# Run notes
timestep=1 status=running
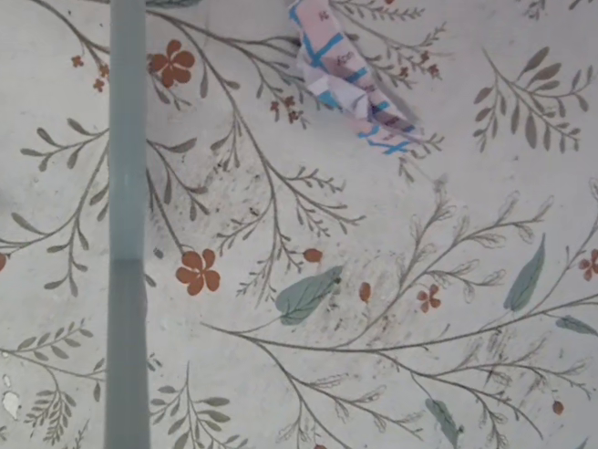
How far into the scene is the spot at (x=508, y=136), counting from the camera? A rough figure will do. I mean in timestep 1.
About 29 centimetres

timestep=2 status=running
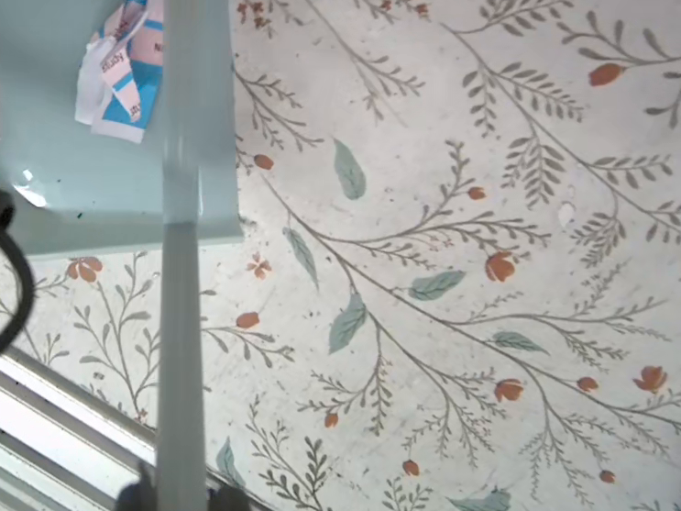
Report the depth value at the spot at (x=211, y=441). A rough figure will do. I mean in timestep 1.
About 26 centimetres

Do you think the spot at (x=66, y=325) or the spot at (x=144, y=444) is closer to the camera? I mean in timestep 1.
The spot at (x=144, y=444)

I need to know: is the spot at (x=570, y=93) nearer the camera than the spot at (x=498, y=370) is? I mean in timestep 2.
Yes

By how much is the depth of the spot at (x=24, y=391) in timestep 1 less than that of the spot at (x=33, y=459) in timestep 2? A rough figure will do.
9 centimetres

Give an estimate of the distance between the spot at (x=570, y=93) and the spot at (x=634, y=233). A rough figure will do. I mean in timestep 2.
About 6 centimetres

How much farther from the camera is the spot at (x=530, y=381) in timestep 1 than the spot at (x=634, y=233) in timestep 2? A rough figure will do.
5 centimetres

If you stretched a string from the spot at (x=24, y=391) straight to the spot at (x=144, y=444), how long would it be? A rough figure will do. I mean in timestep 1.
About 15 centimetres

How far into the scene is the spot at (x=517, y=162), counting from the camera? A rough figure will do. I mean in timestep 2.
About 27 centimetres

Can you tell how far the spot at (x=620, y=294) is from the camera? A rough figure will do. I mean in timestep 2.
About 29 centimetres

